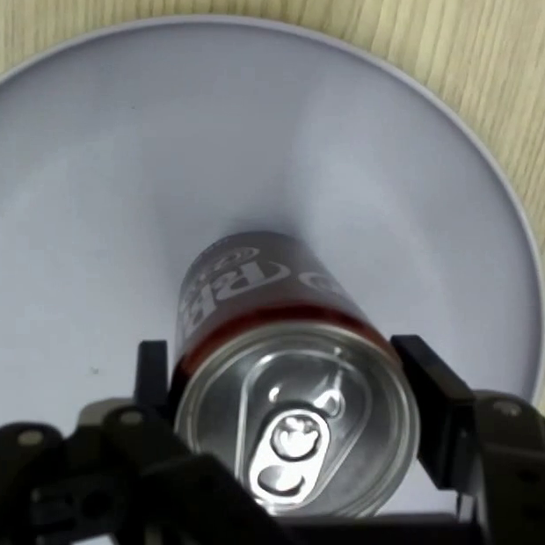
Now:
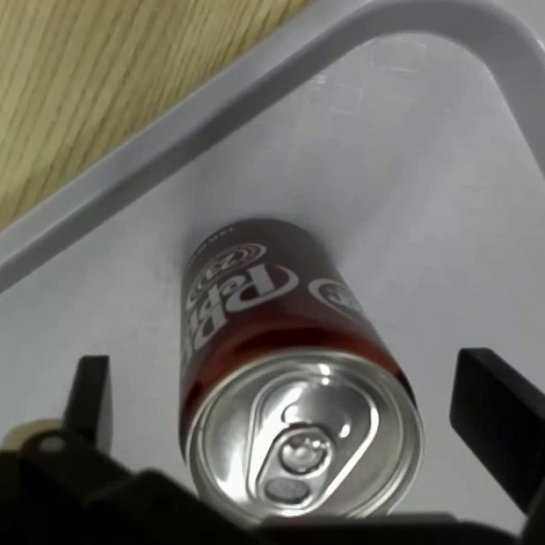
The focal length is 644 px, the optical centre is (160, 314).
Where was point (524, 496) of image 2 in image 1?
on the gripper
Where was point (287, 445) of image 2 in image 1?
moved
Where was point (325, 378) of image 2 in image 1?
moved
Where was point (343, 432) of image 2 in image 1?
moved
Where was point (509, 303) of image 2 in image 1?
out of view
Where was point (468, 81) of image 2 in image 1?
out of view
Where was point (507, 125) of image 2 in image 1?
out of view
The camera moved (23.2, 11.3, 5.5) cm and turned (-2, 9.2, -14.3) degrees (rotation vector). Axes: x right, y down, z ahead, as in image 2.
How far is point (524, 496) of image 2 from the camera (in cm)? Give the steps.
Same point in image 1: it moves with the camera, so can't triangulate
Estimated depth ≈ 13.2 cm
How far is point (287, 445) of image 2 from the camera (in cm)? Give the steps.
Same point in image 1: it moved, so can't triangulate
Estimated depth ≈ 14.7 cm
